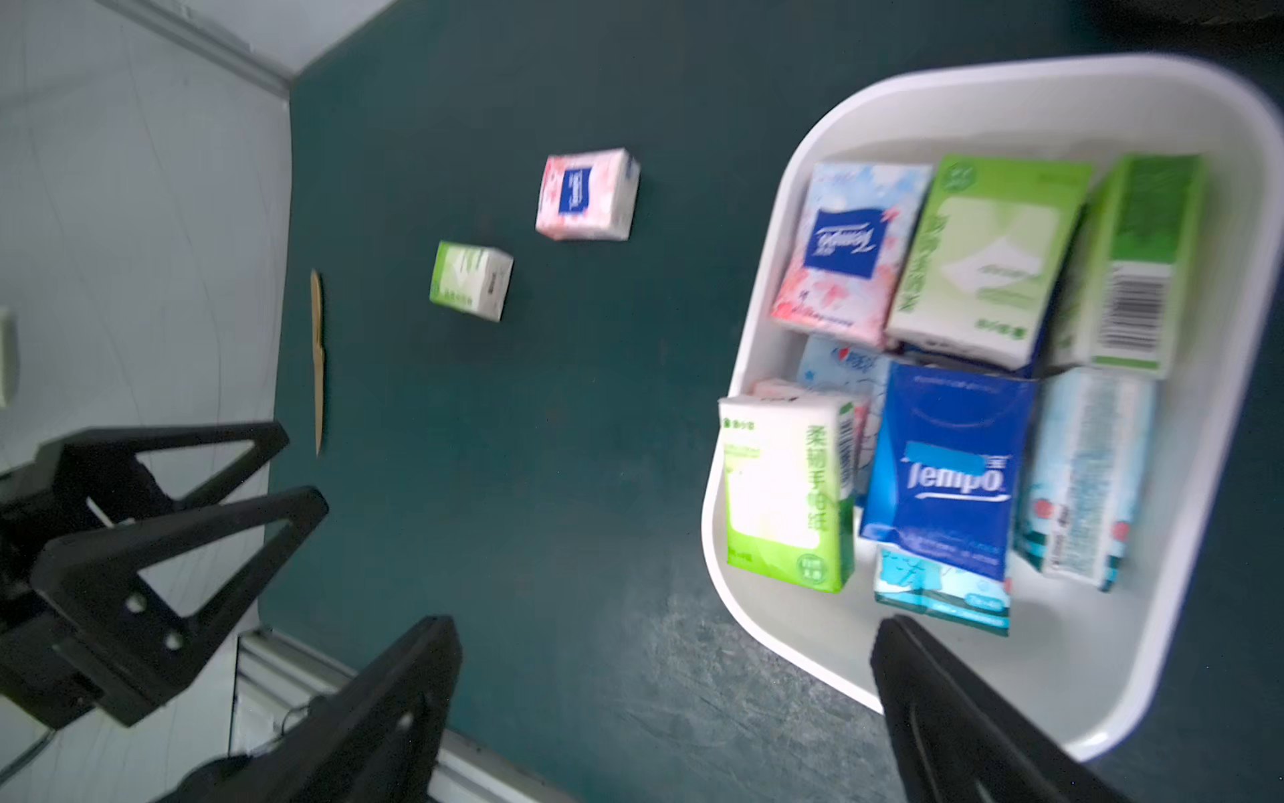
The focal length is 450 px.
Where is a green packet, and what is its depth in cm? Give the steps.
Pixel: (786, 439)
Endpoints: (789, 398), (789, 581)
Apparent span = 581 − 398 = 183 px
Physical span ≈ 7.2 cm
Depth = focal length × physical span ÷ apparent span = 450 × 7.2 ÷ 183 = 17.7 cm
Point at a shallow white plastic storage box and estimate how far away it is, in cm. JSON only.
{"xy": [1077, 667], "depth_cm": 17.4}
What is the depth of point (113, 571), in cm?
16.2
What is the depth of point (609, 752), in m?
0.311
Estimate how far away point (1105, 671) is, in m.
0.160
